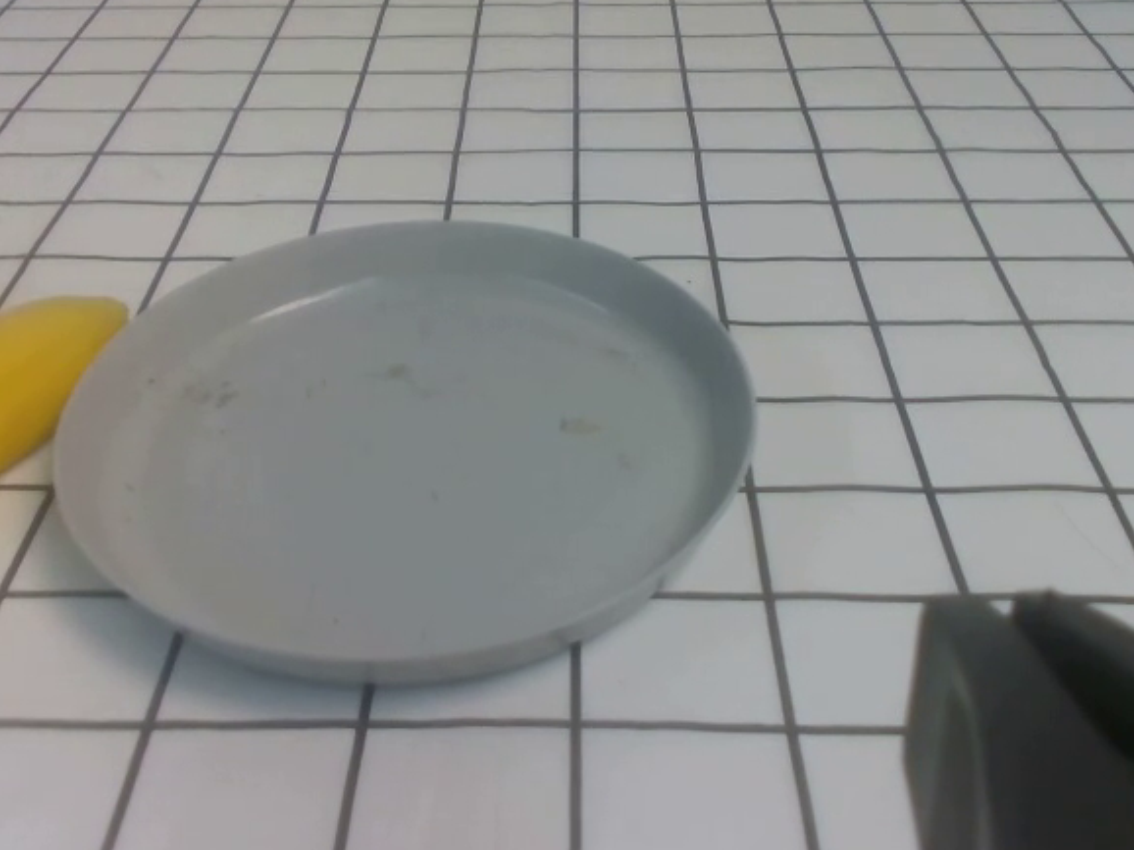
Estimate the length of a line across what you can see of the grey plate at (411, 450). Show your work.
Actual size ≈ 19.2 cm
Edge pixels: (55, 451), (748, 451)
Size in pixels = 748 - 55 = 693 px
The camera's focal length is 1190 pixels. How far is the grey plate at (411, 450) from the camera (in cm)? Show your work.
Distance = focal length × actual size / size in pixels = 1190 × 19.2 / 693 = 33.0 cm
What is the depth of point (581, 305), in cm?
40.8
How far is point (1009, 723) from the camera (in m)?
0.084
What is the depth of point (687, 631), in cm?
30.7
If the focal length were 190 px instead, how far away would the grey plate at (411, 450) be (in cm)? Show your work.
Distance = focal length × actual size / size in pixels = 190 × 19.2 / 693 = 5.3 cm
